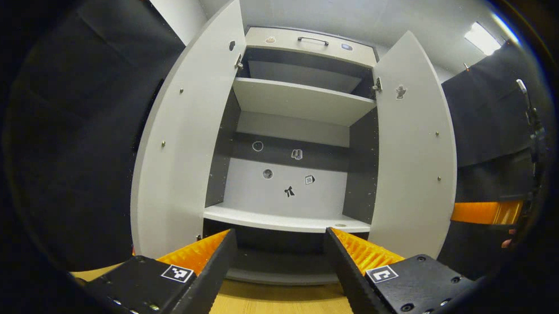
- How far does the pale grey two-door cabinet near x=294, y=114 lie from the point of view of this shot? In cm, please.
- roughly 69.2cm
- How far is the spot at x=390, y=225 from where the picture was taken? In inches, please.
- roughly 13.5in
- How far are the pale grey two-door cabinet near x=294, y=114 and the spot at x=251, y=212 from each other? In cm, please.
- roughly 44.7cm
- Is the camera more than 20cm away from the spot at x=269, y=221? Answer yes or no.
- yes
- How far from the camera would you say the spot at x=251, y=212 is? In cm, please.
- roughly 59.1cm
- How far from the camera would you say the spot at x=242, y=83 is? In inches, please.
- roughly 19.8in
